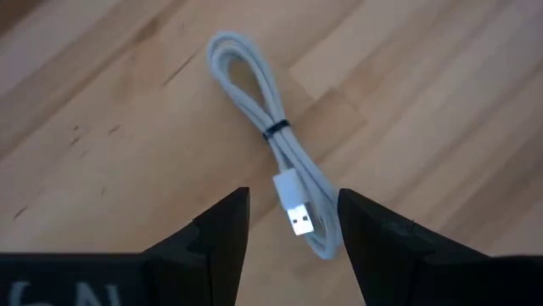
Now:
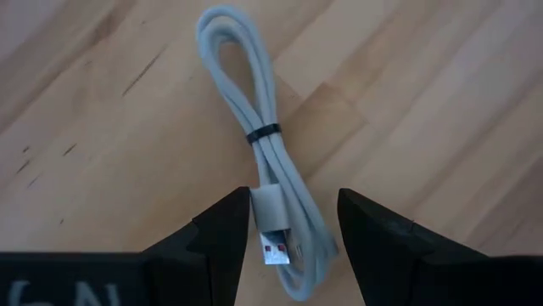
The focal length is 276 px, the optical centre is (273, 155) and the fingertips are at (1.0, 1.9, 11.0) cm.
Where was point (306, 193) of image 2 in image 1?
[320, 174]
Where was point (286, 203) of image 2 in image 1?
[303, 183]
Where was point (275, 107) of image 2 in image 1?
[282, 108]
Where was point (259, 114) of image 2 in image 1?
[269, 115]
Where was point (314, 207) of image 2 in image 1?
[328, 185]
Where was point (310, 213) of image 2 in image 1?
[325, 190]
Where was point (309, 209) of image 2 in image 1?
[324, 187]
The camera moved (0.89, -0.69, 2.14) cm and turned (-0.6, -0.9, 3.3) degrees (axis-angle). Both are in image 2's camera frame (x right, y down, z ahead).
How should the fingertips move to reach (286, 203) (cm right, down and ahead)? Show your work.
In image 1: (303, 183)
Lens distortion: small
Without the rotation = (303, 183) rotated by (0.6, 0.9, -3.3) degrees = (309, 178)
Parallax in y = 178 - 203 = -25 px
Pixels from centre = 178 - 155 = 23 px
Depth = (focal length * move down - pixels from centre * move ahead) / parallax = (276 * (-0.69) - 23 * 2.14) / (-25) = (-190.44 - 49.22) / (-25) = -239.66 / (-25) = 9.6 cm
Right of the camera = (x - centre x) * depth / focal length = (286 - 273) * 9.6 / 276 = 0.5 cm
Down from the camera = (y - centre y) * depth / focal length = (203 - 155) * 9.6 / 276 = 1.7 cm
From the fingertips = (right, down, depth) - fingertips = (0.5, 1.7, 9.6) - (1.0, 1.9, 11.0) = (-0.5, -0.2, -1.4) cm
Between the fingers? yes
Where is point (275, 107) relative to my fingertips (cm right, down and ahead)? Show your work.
In image 1: (282, 108)
Lens distortion: small
Without the rotation = (282, 108) rotated by (0.6, 0.9, -3.3) degrees = (284, 104)
Parallax in x = 284 - 275 = 9 px, too small to triangulate
Depth ≈ 10.3 cm
Right of the camera = (x - centre x) * depth / focal length = (275 - 273) * 10.3 / 276 = 0.1 cm
Down from the camera = (y - centre y) * depth / focal length = (107 - 155) * 10.3 / 276 = -1.8 cm
From the fingertips = (right, down, depth) - fingertips = (0.1, -1.8, 10.3) - (1.0, 1.9, 11.0) = (-0.9, -3.7, -0.7) cm
Between the fingers? no
